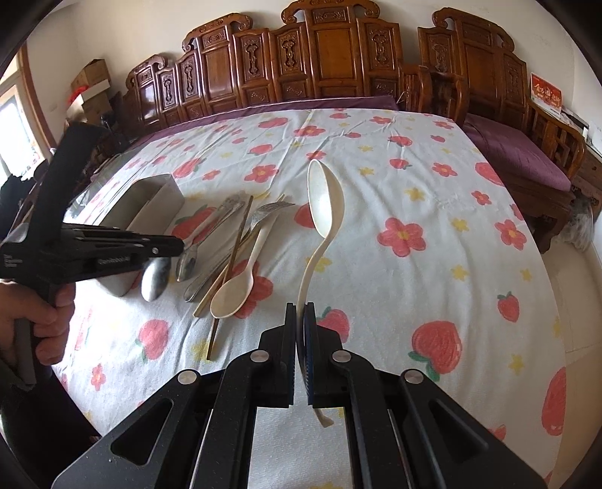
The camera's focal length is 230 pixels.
How much distance separates the camera from the strawberry-print tablecloth at (414, 188)? Roughly is fine.

~29 cm

How far back from the lens is pixel (377, 255)? Roughly is fine.

~23 cm

Does pixel (247, 72) appear closer to the camera than pixel (354, 389) in this picture? Answer yes or no.

No

Okay, pixel (343, 252) versus pixel (328, 361): which one's closer to the camera?

Pixel (328, 361)

Which sits in front relative to the camera, pixel (262, 246) or pixel (341, 352)?

Pixel (341, 352)

how far between pixel (247, 72) and the strawberry-print tablecloth at (414, 188)
Roughly is fine.

~129 cm

I want to know how far pixel (328, 361) is from pixel (343, 252). Roughly is fine.

~17 cm

